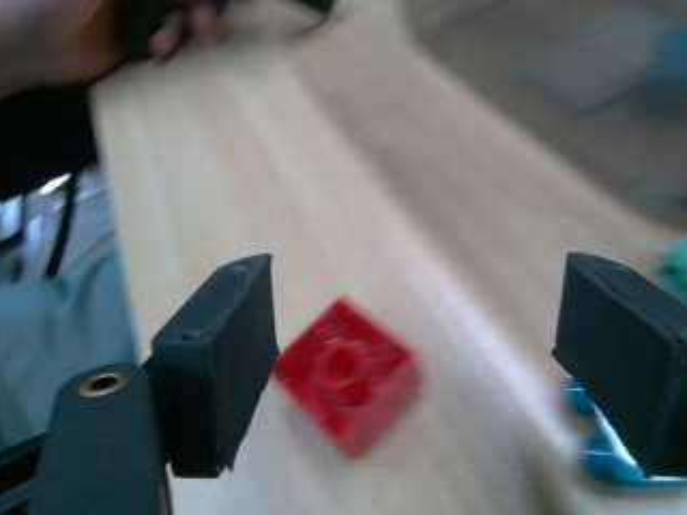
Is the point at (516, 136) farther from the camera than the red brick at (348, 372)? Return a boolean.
True
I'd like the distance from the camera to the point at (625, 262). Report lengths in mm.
146 mm.
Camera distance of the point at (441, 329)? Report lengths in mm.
151 mm.
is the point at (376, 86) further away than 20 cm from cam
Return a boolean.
True
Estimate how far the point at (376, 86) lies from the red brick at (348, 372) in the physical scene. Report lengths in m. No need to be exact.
0.16 m.
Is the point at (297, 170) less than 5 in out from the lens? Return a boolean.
False
